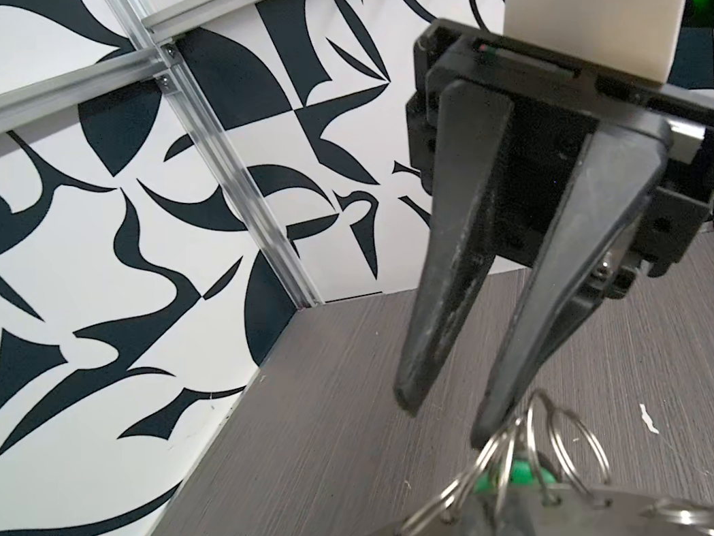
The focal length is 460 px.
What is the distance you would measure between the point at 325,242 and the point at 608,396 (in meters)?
0.558

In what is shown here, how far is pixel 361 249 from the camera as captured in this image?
839mm

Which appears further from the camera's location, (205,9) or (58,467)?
(205,9)

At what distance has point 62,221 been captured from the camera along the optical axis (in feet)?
2.092

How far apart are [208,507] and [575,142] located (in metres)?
0.597

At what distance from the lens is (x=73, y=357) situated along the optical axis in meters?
0.621

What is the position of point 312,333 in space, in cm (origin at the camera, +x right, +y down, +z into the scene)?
(-6.0, 9.9, 79.9)

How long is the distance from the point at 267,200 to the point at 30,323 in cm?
35.4

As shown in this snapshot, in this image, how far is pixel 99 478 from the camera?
61.6 centimetres

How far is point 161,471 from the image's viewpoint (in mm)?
672

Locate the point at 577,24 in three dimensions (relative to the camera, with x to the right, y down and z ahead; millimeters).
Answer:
(63, -66, 118)

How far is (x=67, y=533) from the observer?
1.913 feet

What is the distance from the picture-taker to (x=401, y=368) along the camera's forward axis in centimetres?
10.4

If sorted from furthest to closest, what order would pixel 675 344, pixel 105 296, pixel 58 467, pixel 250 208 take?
1. pixel 250 208
2. pixel 105 296
3. pixel 58 467
4. pixel 675 344

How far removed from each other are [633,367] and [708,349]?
79mm

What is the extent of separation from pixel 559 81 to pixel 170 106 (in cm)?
74.7

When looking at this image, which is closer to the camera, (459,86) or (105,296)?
(459,86)

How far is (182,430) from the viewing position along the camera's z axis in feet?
2.308

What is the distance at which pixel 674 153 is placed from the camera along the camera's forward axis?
0.114 metres

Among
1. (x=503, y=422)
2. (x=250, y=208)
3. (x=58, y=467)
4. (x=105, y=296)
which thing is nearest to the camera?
(x=503, y=422)

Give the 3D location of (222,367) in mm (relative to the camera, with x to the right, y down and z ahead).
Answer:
(-186, 139, 772)

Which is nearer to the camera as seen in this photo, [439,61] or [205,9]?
[439,61]

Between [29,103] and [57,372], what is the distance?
0.270 meters
